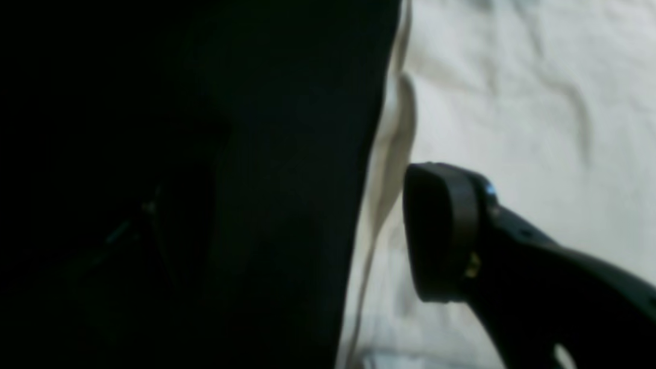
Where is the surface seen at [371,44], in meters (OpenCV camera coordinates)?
(0.026, -0.085, 0.203)

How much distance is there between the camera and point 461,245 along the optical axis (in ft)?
0.252

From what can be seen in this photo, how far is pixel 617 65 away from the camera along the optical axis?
0.212m

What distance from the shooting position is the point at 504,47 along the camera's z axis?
208mm

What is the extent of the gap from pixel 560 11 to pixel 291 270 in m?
0.231

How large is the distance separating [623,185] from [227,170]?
0.236 meters

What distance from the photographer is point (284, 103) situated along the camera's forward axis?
0.194m

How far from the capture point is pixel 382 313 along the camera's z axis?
18.1cm

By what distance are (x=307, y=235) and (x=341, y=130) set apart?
6.4 centimetres

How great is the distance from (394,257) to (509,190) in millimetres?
79

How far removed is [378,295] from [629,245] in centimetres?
15.4

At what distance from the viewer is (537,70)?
0.207 metres

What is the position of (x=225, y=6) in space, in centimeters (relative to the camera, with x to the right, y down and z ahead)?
(-6.2, -10.8, 20.1)

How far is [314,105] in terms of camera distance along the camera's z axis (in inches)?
7.69

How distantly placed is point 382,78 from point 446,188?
0.448 feet

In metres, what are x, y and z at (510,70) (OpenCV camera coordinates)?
(0.111, -0.069, 0.206)

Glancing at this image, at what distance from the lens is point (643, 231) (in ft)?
0.653

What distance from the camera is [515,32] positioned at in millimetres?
210
